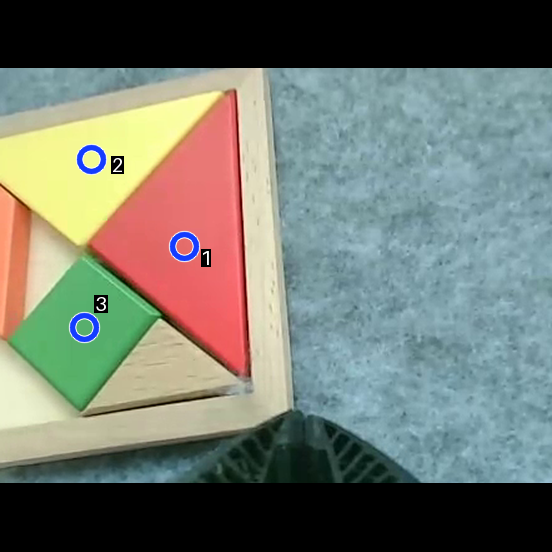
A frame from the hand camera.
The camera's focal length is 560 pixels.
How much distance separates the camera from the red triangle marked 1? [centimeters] 16
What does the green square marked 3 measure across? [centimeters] 3
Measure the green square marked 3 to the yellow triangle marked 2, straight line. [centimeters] 6
